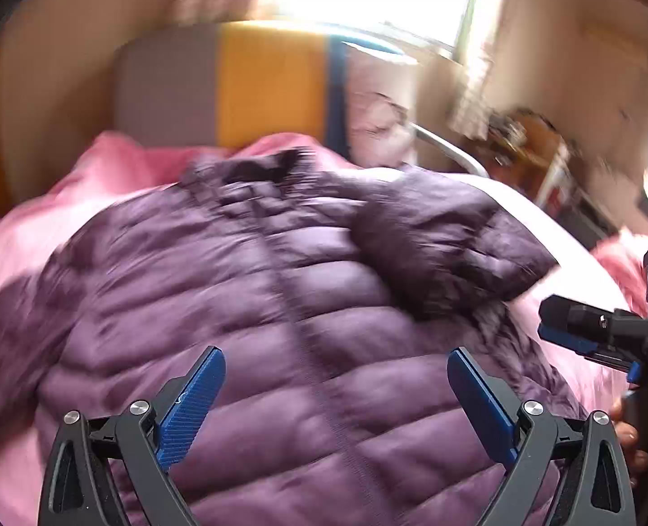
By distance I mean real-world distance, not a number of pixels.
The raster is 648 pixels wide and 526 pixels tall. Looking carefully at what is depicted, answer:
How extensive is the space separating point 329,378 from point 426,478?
0.085m

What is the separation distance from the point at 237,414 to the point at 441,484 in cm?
11.8

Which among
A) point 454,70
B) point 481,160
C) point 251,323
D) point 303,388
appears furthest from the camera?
point 481,160

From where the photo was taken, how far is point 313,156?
1.132 feet

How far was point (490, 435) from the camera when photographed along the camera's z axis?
0.063 metres

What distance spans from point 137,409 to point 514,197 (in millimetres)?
718

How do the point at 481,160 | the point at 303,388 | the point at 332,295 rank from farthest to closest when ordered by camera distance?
the point at 481,160, the point at 332,295, the point at 303,388

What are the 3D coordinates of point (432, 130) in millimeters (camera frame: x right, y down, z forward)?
(640, -807, 1440)

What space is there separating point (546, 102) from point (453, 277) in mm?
2780

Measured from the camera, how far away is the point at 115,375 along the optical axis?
130 millimetres

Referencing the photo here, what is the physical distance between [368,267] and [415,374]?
0.359 ft

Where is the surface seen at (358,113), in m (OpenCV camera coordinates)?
(0.115, -0.529, 0.872)

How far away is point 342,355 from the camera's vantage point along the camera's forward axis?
0.570 ft

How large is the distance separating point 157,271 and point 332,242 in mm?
161

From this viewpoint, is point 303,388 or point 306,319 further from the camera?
point 306,319

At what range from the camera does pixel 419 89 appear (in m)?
1.253

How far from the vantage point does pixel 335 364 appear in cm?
16.9

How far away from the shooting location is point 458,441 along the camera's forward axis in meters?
0.120

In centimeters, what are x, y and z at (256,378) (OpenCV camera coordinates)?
(-4.0, 6.7, 14.8)

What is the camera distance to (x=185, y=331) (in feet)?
0.542

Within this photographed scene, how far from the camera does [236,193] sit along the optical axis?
11.34 inches

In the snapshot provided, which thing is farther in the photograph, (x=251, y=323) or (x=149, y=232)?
(x=149, y=232)

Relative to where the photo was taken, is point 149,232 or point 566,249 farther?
point 566,249
